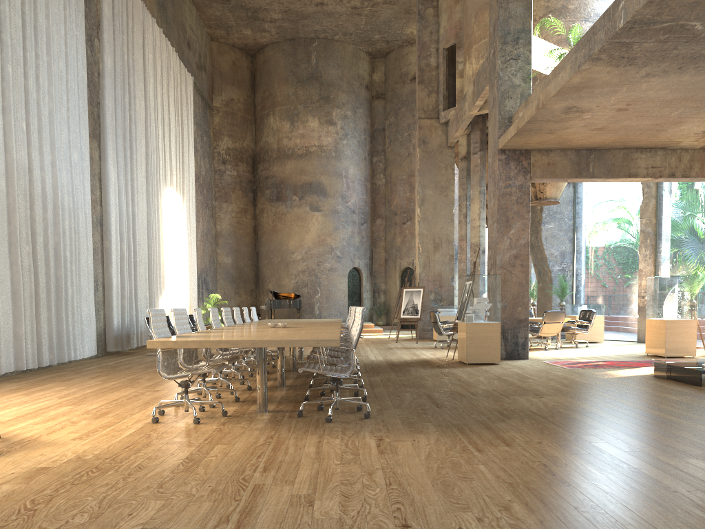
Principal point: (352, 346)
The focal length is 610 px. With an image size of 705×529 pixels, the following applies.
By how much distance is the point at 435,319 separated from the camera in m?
14.2

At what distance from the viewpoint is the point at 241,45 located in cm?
2445

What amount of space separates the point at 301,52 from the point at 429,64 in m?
8.18

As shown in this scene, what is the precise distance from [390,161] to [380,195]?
57.9 inches

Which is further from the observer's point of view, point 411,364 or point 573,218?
point 573,218

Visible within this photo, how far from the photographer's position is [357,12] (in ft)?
71.4

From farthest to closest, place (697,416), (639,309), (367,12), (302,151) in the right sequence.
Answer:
(302,151)
(367,12)
(639,309)
(697,416)

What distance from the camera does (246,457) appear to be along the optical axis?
416 cm

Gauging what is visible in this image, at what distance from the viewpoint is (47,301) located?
33.5 ft

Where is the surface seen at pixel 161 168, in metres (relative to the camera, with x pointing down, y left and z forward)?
(-4.91, 5.27, 16.70)

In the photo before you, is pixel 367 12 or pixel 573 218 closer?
pixel 573 218

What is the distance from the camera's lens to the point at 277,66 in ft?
79.6

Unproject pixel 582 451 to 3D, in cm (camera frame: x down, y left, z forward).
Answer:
(74, -162, 426)

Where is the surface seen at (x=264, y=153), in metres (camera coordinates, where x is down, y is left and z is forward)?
(-7.98, 3.66, 25.02)

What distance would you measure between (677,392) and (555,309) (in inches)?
437

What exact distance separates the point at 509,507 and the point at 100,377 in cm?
741

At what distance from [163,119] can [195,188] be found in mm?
4459

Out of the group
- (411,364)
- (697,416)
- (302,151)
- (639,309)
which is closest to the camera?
(697,416)

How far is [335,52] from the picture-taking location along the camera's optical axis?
24.1m

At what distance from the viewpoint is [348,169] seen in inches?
971

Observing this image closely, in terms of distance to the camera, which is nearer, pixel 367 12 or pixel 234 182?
pixel 367 12

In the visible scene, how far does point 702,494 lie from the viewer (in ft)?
10.7

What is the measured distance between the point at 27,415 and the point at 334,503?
4.06 m
